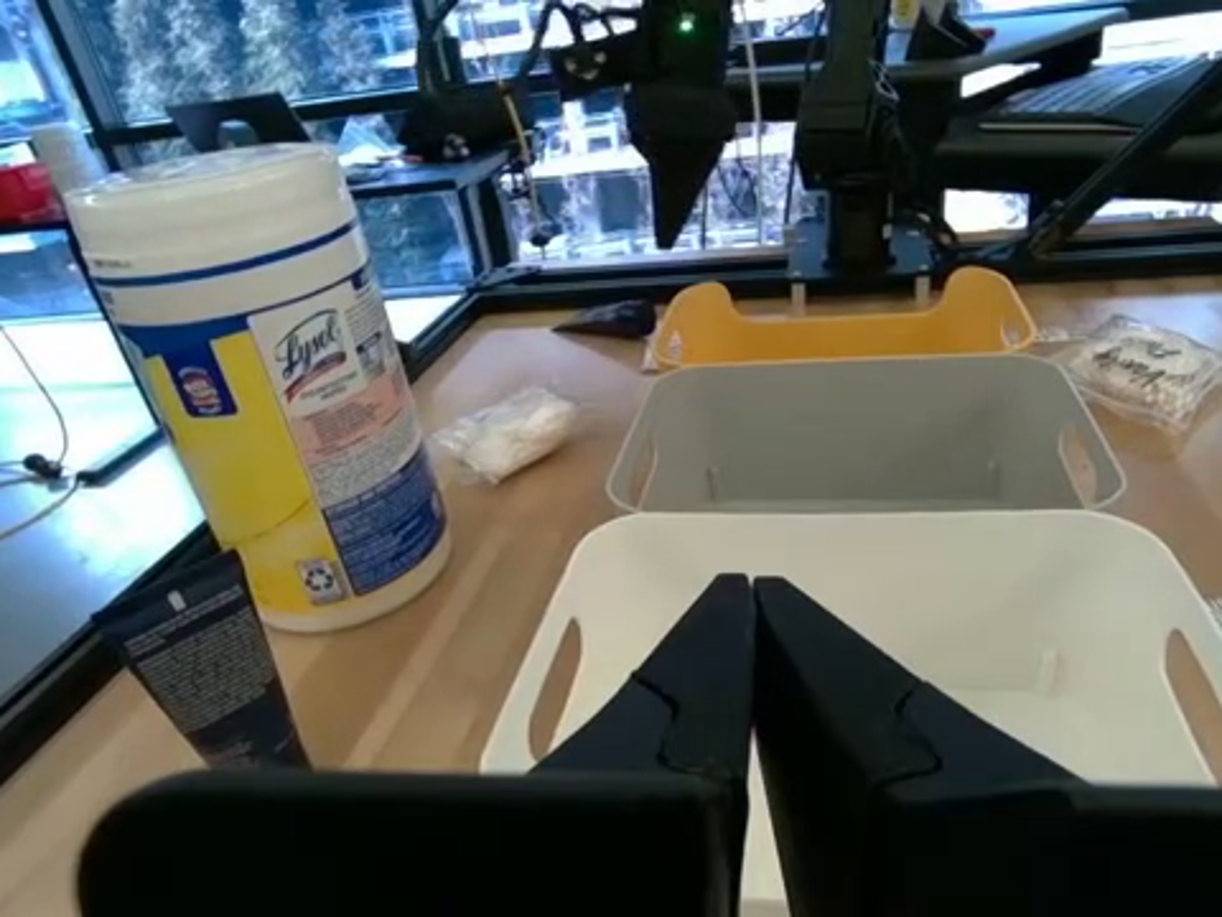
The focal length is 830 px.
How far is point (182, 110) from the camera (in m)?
2.302
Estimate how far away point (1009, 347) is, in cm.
51.3
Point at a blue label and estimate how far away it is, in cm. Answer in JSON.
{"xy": [388, 523], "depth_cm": 39.4}
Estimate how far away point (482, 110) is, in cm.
228.0
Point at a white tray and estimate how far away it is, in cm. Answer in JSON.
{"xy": [1027, 607], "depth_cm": 28.9}
